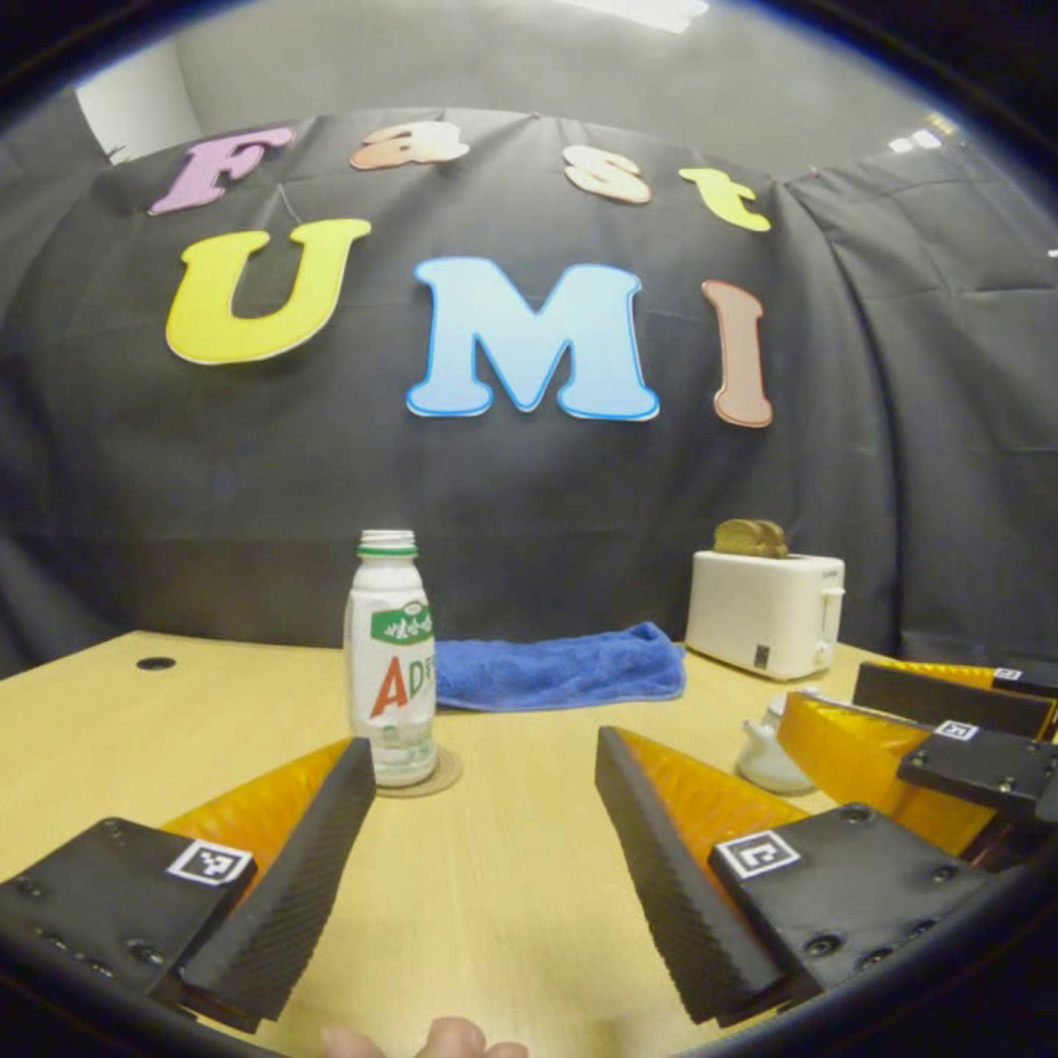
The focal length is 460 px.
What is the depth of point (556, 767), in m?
0.32
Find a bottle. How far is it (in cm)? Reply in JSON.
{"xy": [388, 641], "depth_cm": 27.6}
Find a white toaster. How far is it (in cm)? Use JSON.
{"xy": [767, 600], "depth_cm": 45.2}
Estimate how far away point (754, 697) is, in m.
0.40
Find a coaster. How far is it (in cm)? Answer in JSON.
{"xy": [447, 773], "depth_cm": 30.8}
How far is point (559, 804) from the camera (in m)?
0.26
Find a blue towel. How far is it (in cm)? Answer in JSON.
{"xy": [617, 666], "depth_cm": 47.7}
